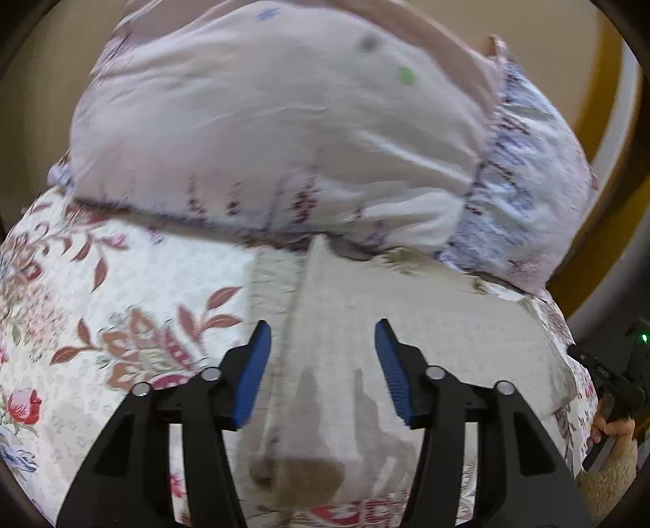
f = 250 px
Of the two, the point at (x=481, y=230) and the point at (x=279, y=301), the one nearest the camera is the point at (x=279, y=301).
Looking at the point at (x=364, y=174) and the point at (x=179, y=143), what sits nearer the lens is the point at (x=179, y=143).
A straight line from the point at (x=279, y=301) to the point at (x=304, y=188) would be 10 cm long.
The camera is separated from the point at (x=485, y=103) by 23 cm.
